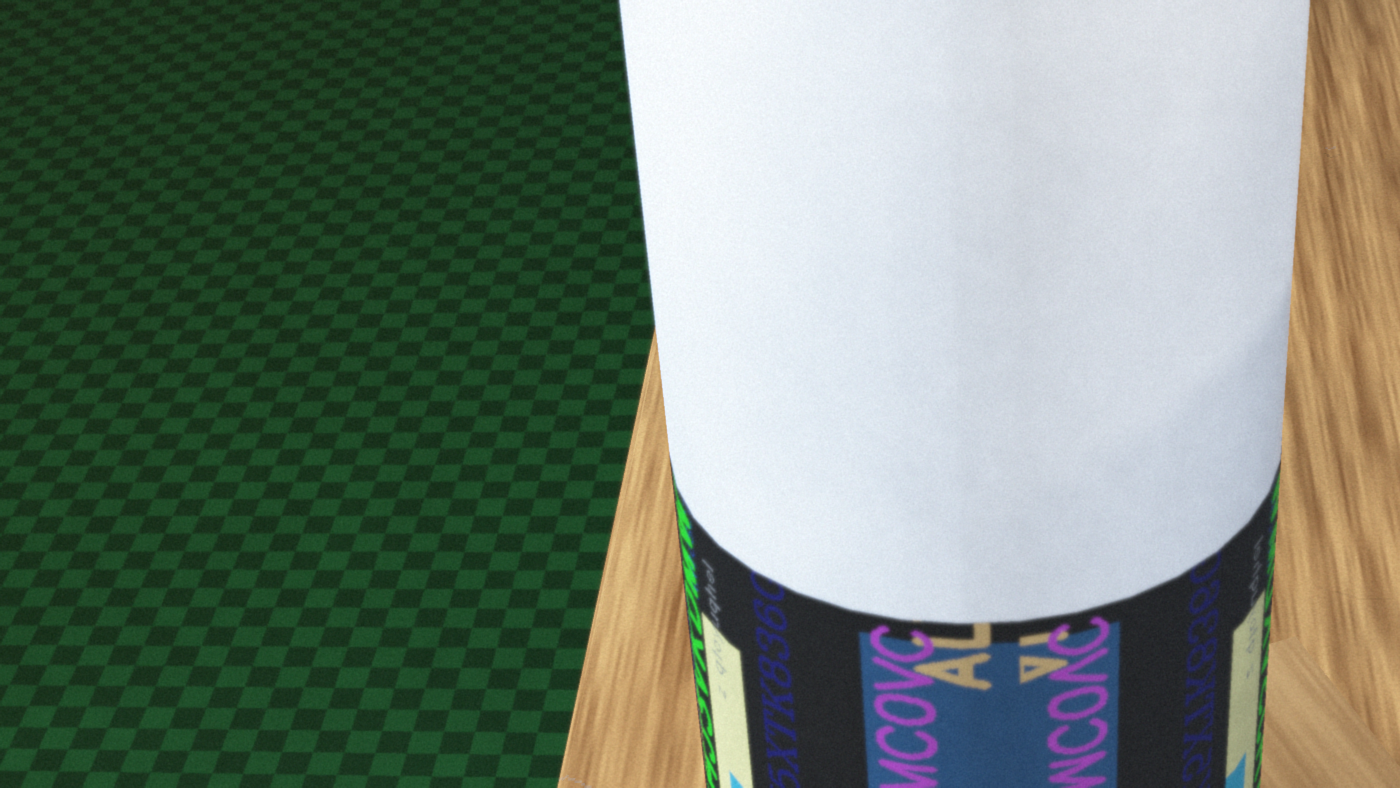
[request] What's the length of the vector from the spot at pixel (682, 46) to the spot at pixel (1081, 762)? Measure in inches.
[reply] 4.6 in
[request] Estimate the depth separation of the spot at pixel (1277, 676) relative to the spot at pixel (810, 506). Measure in inches.
[reply] 6.3 in
[request] How far does the camera sit from the spot at pixel (581, 400)? Measure in inches.
[reply] 78.1 in
[request] How far is the spot at pixel (134, 75) from where the picture was taken? Measure in inches.
[reply] 99.2 in
[request] how far is the spot at pixel (810, 506) from the spot at pixel (1277, 676) in real life
Measure in inches.
[reply] 7.5 in
